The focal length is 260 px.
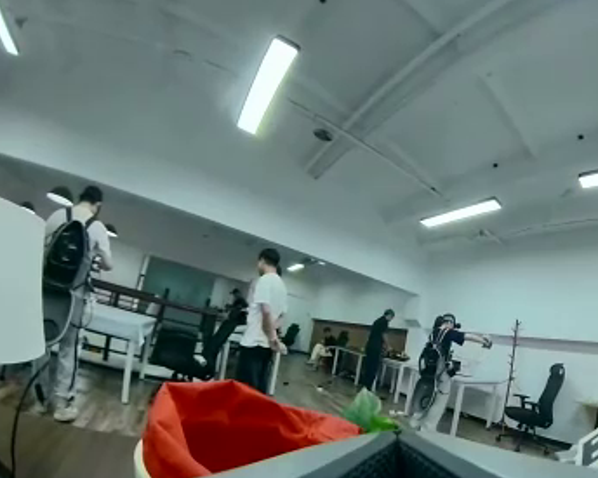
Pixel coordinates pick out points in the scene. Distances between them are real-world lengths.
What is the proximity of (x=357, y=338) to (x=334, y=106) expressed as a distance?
4297mm

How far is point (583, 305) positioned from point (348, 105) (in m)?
3.975

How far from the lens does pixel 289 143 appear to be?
3957 mm

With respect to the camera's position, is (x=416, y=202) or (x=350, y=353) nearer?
(x=416, y=202)

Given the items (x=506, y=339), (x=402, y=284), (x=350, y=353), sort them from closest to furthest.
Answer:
(x=506, y=339) < (x=402, y=284) < (x=350, y=353)

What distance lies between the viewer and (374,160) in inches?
142.36

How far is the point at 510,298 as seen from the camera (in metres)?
3.065

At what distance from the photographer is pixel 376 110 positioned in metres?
2.868

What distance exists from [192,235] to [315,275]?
2.569 metres

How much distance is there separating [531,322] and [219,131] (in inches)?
208.63

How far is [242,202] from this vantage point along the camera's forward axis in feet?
13.088

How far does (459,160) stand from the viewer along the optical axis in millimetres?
3059

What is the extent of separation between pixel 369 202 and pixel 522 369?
3.762 meters

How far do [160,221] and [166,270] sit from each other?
2.811 feet

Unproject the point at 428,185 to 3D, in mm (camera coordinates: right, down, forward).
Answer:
(1696, -805, 3323)

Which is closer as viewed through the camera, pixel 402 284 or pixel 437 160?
pixel 437 160

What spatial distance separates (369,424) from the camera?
0.350m

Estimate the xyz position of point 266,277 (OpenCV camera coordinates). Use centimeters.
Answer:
(-28.2, 32.2, 233.1)

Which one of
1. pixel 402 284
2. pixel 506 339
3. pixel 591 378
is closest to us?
pixel 591 378

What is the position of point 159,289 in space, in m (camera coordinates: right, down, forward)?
(-2.562, 0.801, 4.790)

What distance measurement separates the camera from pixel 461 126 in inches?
102.10

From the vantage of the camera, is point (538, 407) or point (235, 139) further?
point (235, 139)

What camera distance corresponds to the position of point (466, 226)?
386.1cm
